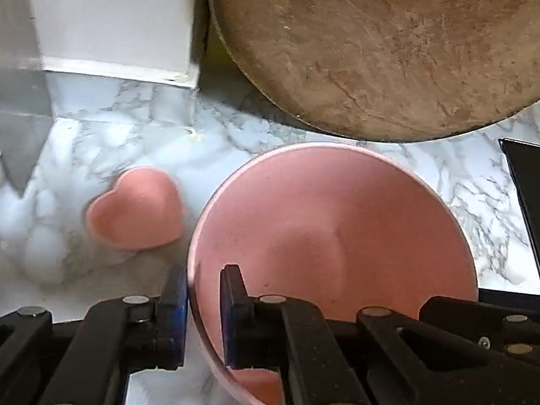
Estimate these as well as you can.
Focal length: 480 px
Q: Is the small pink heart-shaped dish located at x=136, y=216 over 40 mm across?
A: yes
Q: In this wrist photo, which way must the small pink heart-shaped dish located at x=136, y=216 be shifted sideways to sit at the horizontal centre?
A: right
